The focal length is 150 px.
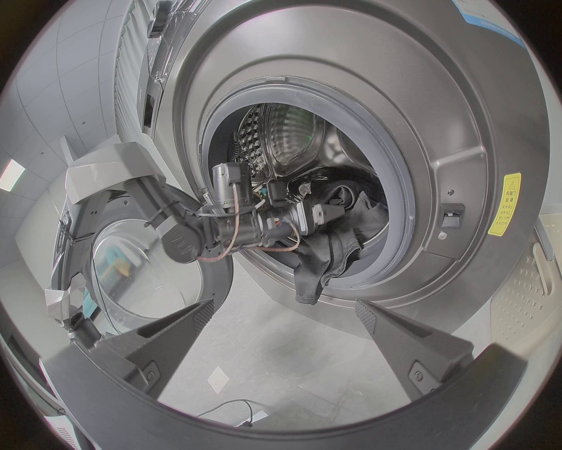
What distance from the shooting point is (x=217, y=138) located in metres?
0.182

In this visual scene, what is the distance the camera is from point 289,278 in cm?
34.6

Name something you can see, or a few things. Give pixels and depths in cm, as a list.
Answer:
- grey door seal (404,200): 10.0 cm

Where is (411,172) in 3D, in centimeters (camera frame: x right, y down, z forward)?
(9.6, -3.8, 8.7)

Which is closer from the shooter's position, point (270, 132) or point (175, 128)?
point (175, 128)

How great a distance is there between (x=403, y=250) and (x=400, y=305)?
12.4 centimetres

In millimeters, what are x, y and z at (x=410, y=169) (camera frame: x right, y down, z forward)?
(94, -41, 86)

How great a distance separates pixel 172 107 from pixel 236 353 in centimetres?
77.0

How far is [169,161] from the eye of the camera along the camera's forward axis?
303 mm

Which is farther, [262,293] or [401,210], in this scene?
[262,293]

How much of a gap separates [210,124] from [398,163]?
20.1 centimetres

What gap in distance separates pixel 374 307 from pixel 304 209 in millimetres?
159

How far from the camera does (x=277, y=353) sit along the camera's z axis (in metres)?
0.440

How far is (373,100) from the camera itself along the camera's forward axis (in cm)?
7.3

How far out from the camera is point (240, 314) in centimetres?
64.7

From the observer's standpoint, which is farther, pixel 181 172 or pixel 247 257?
pixel 247 257

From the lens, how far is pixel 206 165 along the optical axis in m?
0.221

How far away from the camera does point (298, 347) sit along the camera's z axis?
0.433 metres
